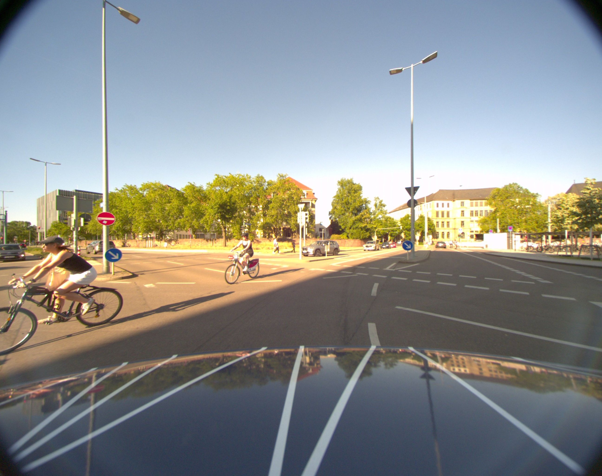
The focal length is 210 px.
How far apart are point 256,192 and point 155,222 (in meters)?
38.2

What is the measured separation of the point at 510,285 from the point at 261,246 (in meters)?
32.4

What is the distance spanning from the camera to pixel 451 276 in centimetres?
855

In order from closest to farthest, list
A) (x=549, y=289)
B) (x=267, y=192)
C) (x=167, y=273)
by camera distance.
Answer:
(x=549, y=289) → (x=167, y=273) → (x=267, y=192)

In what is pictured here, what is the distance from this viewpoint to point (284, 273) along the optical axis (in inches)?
374

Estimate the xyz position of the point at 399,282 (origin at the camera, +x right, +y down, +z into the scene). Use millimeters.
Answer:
(3476, 1516, 7541)

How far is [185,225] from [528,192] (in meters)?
102

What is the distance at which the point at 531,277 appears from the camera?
8396 millimetres

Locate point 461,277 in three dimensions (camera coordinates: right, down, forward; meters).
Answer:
(6.31, 1.47, 8.40)

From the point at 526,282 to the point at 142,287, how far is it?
13584mm

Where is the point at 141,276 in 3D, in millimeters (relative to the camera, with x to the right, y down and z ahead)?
(-7530, 1694, 9905)

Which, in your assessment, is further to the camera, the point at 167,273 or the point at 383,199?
the point at 383,199

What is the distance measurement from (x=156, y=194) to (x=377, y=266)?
64.6 m

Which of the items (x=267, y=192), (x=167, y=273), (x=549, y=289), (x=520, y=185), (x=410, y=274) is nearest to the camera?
(x=549, y=289)

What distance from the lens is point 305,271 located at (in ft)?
32.9

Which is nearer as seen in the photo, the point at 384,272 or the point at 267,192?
the point at 384,272

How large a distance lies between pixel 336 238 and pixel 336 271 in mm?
47789

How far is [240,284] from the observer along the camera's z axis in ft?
24.7

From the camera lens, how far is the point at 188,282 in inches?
324

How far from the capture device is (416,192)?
43.2ft

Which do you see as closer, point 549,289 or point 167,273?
point 549,289

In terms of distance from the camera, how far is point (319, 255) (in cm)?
1995

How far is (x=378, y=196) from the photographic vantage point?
6494 centimetres
